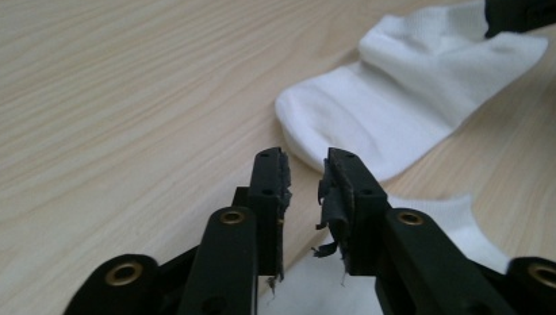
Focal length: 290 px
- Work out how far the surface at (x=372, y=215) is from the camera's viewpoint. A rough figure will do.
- About 0.08m
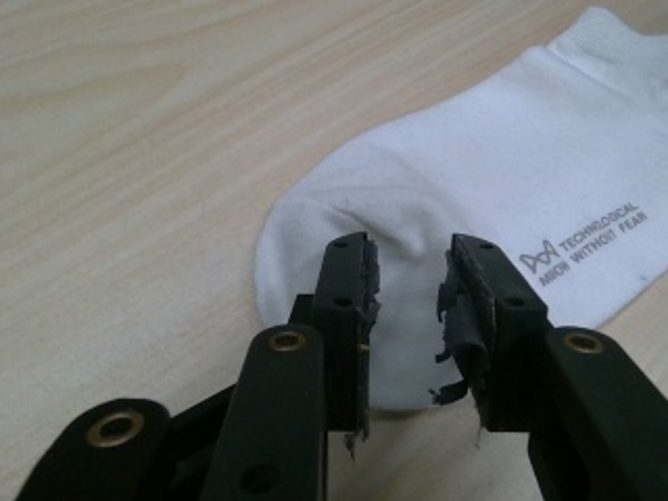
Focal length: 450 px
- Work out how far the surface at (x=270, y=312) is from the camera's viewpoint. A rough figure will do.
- About 0.11m
